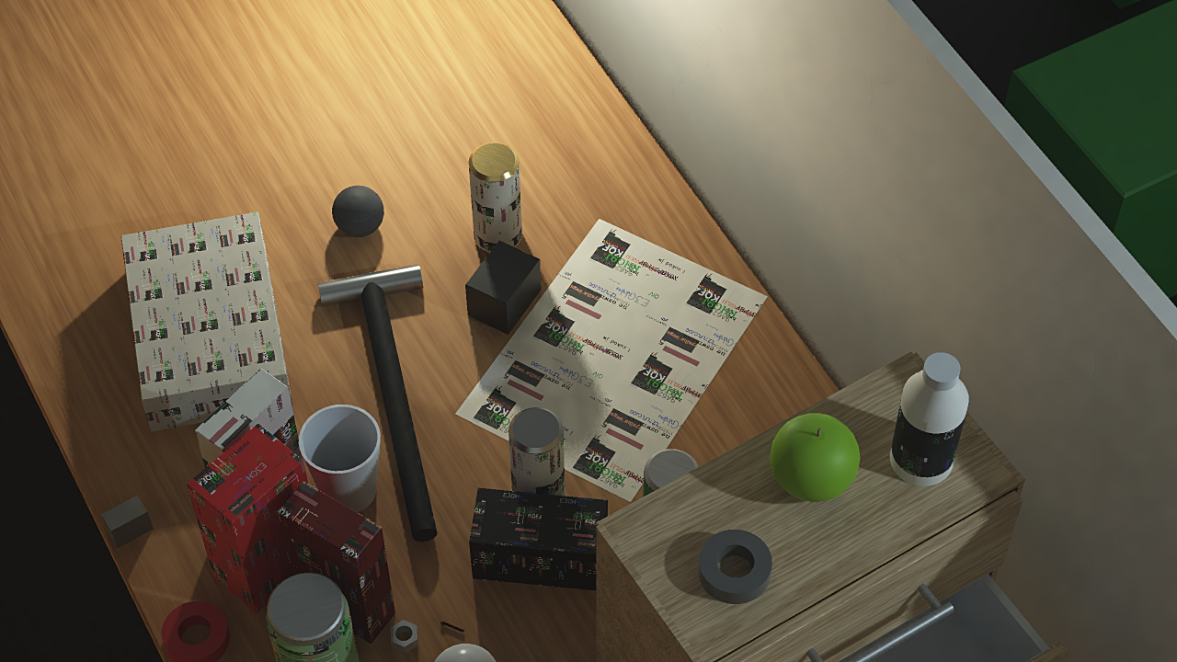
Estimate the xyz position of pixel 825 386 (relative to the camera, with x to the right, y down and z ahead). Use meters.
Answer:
(0.248, 0.058, 2.337)

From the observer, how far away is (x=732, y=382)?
234.0 centimetres

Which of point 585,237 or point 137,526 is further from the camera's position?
point 585,237

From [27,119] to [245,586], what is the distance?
2.306 ft

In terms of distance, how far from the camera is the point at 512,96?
2.567 meters

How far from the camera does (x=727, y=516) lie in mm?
1942

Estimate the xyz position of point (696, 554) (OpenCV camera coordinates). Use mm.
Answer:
(93, 193, 1920)

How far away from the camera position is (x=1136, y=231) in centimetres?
311.9

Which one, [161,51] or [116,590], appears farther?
[116,590]

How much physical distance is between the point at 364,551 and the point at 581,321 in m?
0.452

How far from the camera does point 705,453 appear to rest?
7.513 feet

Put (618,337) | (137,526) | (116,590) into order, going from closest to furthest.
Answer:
(137,526), (618,337), (116,590)

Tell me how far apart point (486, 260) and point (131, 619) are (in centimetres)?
98.1

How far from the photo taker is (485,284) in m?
2.343

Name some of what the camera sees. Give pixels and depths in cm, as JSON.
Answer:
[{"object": "box", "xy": [200, 315], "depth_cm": 231.7}, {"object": "hammer", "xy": [391, 380], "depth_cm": 231.2}]

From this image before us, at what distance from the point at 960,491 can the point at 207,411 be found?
798 mm

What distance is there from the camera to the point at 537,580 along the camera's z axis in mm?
2195

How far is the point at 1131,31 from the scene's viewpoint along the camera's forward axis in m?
3.191
